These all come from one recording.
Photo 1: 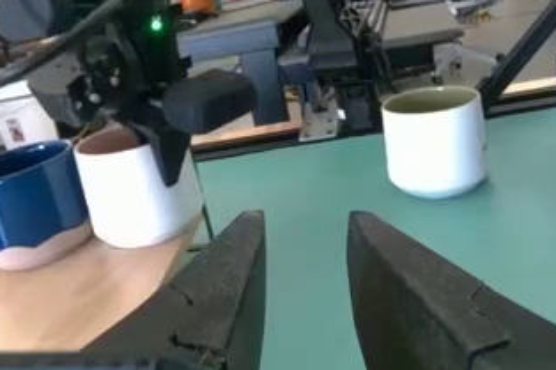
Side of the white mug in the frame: right.
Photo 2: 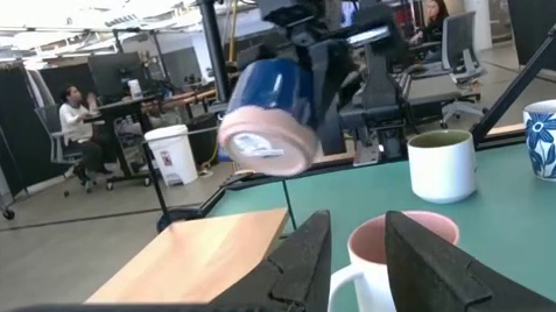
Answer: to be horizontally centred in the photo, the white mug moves left.
